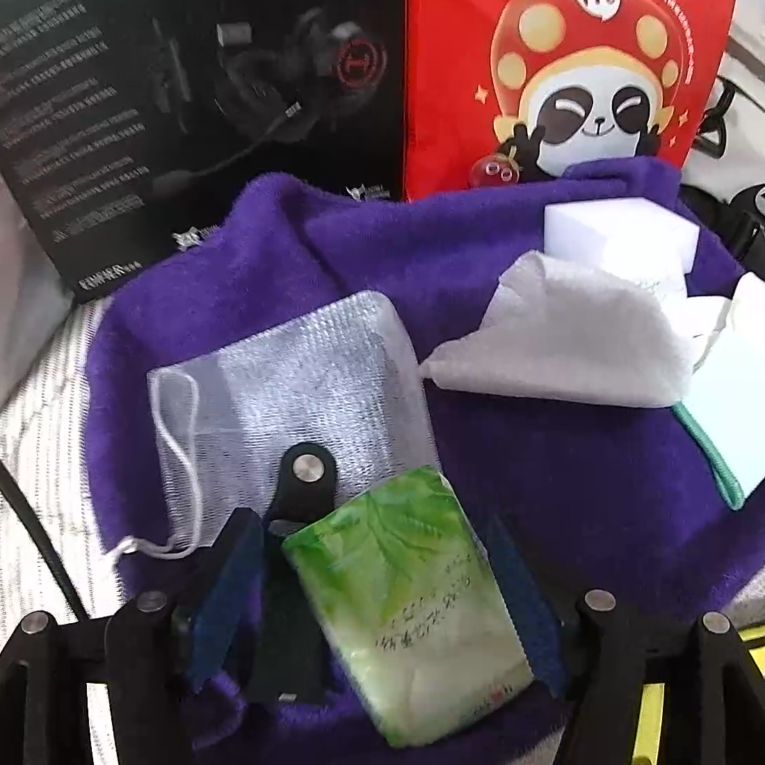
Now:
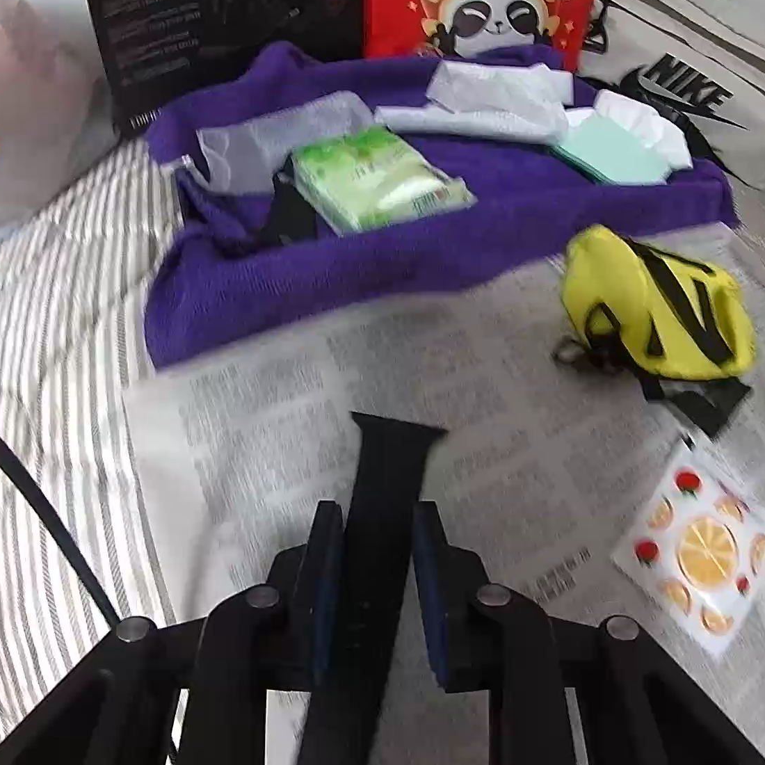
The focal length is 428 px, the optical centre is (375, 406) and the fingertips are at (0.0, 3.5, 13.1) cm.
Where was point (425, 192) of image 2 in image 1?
[478, 696]
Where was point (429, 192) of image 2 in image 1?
[483, 698]
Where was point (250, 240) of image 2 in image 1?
[242, 706]
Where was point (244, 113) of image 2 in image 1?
[218, 336]
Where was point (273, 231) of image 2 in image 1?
[272, 685]
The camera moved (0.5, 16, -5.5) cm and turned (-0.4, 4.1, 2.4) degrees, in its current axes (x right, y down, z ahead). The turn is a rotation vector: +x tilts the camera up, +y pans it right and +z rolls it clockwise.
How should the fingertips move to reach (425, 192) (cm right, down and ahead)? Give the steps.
Same point in image 1: (478, 696)
Lens distortion: too large to triangulate
Depth by eye ~ 15.4 cm
Right of the camera ~ 2.0 cm
Down from the camera ~ -8.5 cm
Offset = (right, down, depth) - fingertips = (2.0, -8.5, 15.4) - (0.0, 3.5, 13.1) = (2.0, -12.0, 2.3) cm
If I closed now, would that point be between the fingertips? no
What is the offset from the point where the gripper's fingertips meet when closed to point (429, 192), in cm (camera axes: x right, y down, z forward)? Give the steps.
Same point in image 1: (483, 698)
Lens distortion: too large to triangulate
Depth by eye ~ 15.4 cm
Right of the camera ~ 2.2 cm
Down from the camera ~ -8.5 cm
Offset = (right, down, depth) - fingertips = (2.2, -8.5, 15.4) - (0.0, 3.5, 13.1) = (2.2, -12.0, 2.3) cm
If I closed now, would that point be between the fingertips? no
